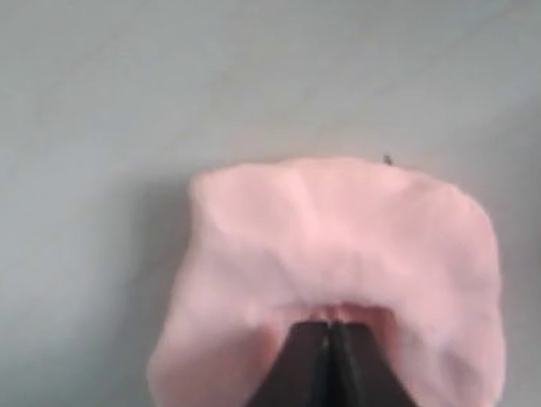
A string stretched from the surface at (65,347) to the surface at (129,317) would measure 0.017 m.
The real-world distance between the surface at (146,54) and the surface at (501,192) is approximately 0.067 m.
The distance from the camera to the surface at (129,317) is 0.145 m.
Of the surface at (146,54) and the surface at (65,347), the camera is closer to the surface at (146,54).
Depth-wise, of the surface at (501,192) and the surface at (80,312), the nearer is the surface at (501,192).
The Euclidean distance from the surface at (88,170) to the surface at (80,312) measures 0.032 m.
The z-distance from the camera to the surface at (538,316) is 0.128 m.
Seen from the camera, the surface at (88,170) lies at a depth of 0.133 m.
